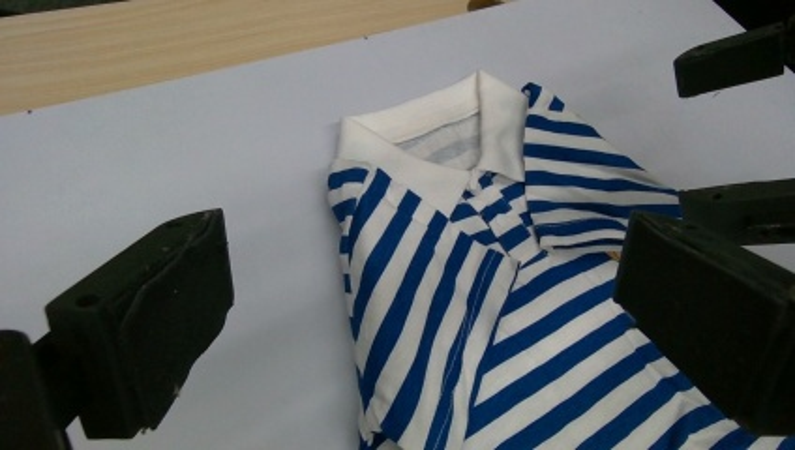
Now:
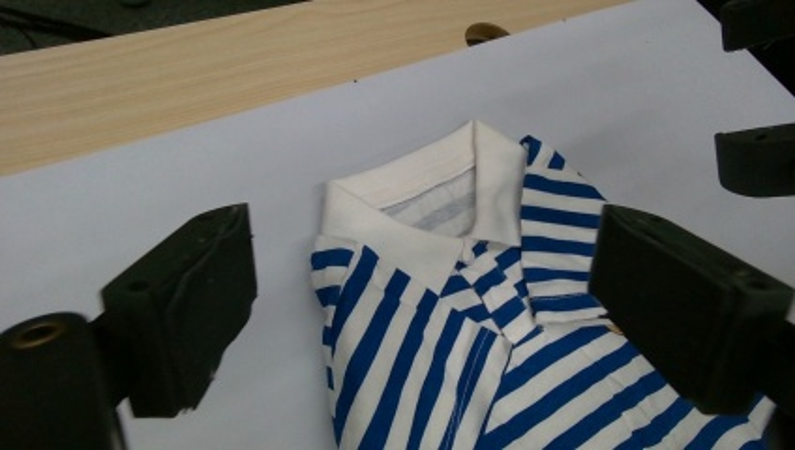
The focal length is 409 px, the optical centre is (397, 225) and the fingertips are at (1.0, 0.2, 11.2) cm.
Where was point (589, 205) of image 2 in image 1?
[588, 142]
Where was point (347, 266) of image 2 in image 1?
[362, 183]
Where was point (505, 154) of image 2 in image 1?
[507, 101]
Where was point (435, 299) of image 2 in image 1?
[445, 220]
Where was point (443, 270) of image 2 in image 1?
[451, 197]
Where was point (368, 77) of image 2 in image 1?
[377, 35]
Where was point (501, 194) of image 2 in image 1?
[504, 135]
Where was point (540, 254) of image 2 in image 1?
[543, 187]
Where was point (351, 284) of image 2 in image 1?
[366, 198]
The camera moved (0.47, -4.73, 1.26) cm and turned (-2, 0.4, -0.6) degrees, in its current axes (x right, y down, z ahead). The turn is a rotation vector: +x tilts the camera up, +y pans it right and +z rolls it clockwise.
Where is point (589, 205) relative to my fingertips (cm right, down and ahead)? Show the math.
In image 1: (588, 142)
Lens distortion: small
Without the rotation = (588, 142) rotated by (2, -0.4, 0.6) degrees = (587, 129)
Disparity in y = 129 - 205 = -76 px
Pixels from centre = 129 - 225 = -96 px
Depth = (focal length * move down - pixels from centre * move ahead) / disparity = (409 * (-4.73) - (-96) * 1.26) / (-76) = (-1934.57 - (-120.96)) / (-76) = -1813.61 / (-76) = 23.9 cm
Right of the camera = (x - centre x) * depth / focal length = (589 - 397) * 23.9 / 409 = 11.2 cm
Down from the camera = (y - centre y) * depth / focal length = (205 - 225) * 23.9 / 409 = -1.2 cm
From the fingertips = (right, down, depth) - fingertips = (11.2, -1.2, 23.9) - (1.0, 0.2, 11.2) = (10.2, -1.4, 12.7) cm
Between the fingers? no
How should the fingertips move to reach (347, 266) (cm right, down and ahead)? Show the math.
In image 1: (362, 183)
Lens distortion: small
Without the rotation = (362, 183) rotated by (2, -0.4, 0.6) degrees = (359, 168)
Disparity in y = 168 - 266 = -98 px
Pixels from centre = 168 - 225 = -57 px
Depth = (focal length * move down - pixels from centre * move ahead) / disparity = (409 * (-4.73) - (-57) * 1.26) / (-98) = (-1934.57 - (-71.82)) / (-98) = -1862.75 / (-98) = 19.0 cm
Right of the camera = (x - centre x) * depth / focal length = (347 - 397) * 19.0 / 409 = -2.3 cm
Down from the camera = (y - centre y) * depth / focal length = (266 - 225) * 19.0 / 409 = 1.9 cm
From the fingertips = (right, down, depth) - fingertips = (-2.3, 1.9, 19.0) - (1.0, 0.2, 11.2) = (-3.3, 1.7, 7.8) cm
Between the fingers? no
